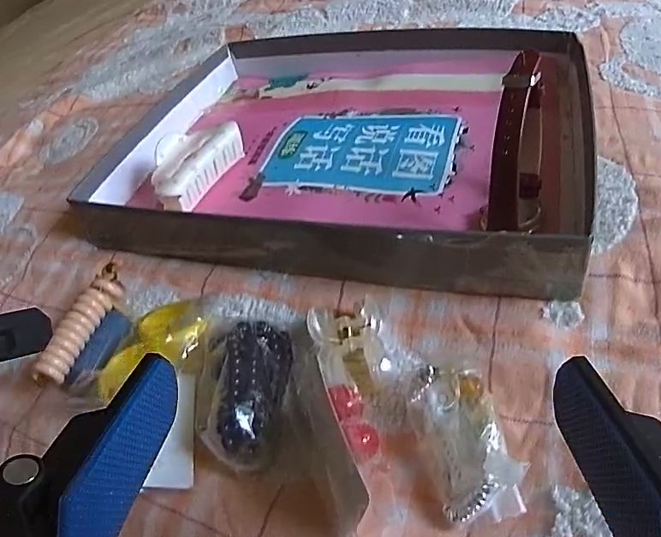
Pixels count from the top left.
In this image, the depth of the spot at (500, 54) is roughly 36.3 cm.
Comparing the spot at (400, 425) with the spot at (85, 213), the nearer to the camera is the spot at (400, 425).
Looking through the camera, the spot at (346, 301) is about 26.0 cm away.
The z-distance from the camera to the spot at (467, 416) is 18.8 cm.
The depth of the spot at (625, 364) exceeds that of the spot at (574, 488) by 2.7 cm.
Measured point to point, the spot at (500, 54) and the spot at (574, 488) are 31.6 cm apart.
